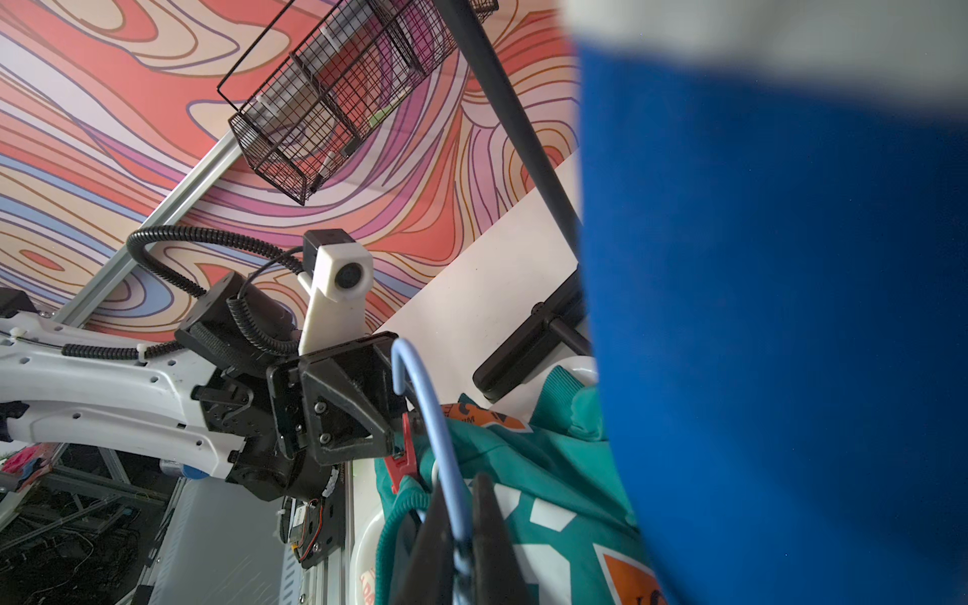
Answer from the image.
Question: fingertips—the red clothespin seen at [401, 455] distance? A rough figure will do.
Answer: 116 mm

